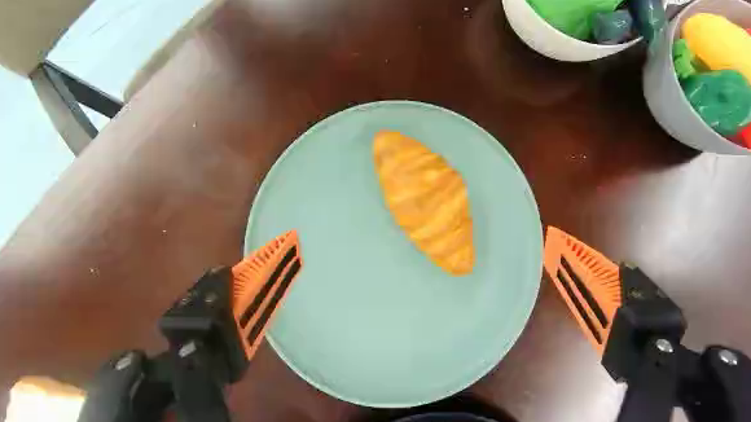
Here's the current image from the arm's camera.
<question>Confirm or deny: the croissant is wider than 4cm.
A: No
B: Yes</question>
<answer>B</answer>
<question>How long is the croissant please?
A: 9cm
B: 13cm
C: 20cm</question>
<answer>B</answer>
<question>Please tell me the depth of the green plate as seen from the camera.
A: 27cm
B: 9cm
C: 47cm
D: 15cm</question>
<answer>A</answer>
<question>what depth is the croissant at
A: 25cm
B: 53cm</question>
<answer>A</answer>
